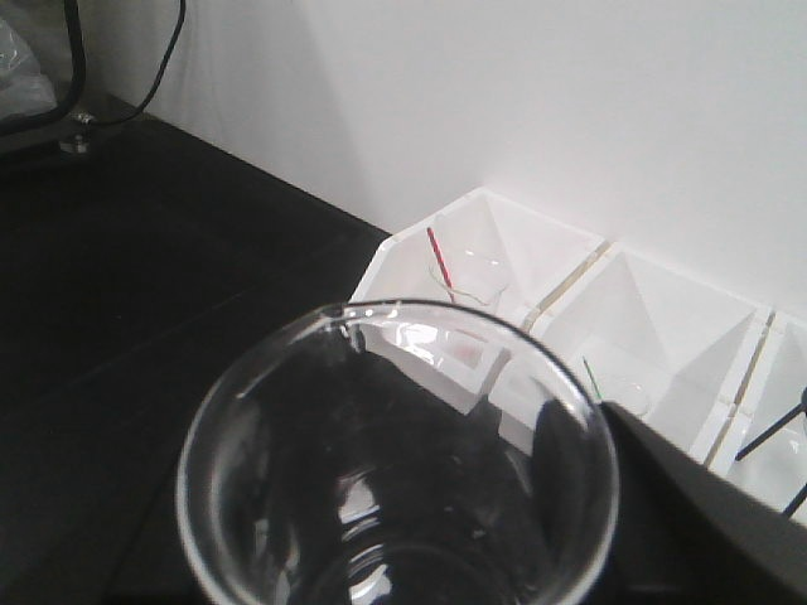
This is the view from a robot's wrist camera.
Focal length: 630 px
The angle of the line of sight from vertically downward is 54°.
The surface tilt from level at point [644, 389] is 3°.
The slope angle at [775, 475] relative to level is 26°.
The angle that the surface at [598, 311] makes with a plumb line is 16°.
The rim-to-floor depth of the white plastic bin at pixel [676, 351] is 10.5 cm.
